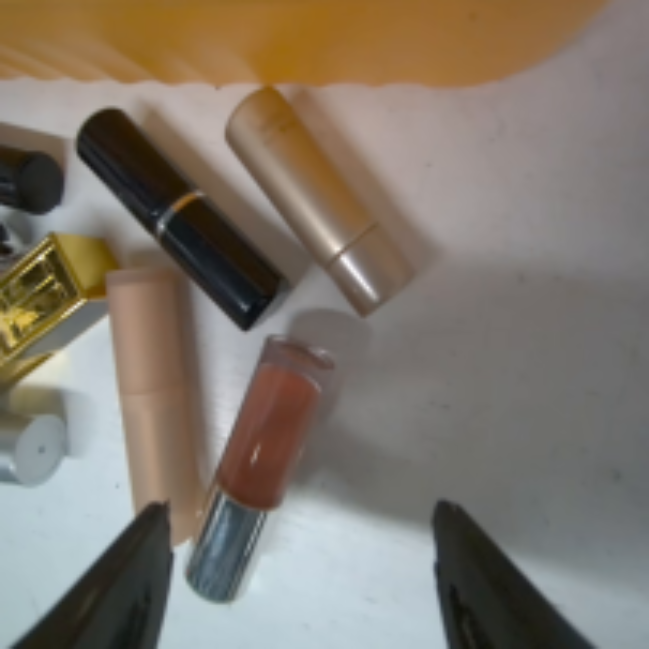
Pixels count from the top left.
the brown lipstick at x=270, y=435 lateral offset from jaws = Left: 0.3 inches
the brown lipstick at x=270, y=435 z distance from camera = 4.3 inches
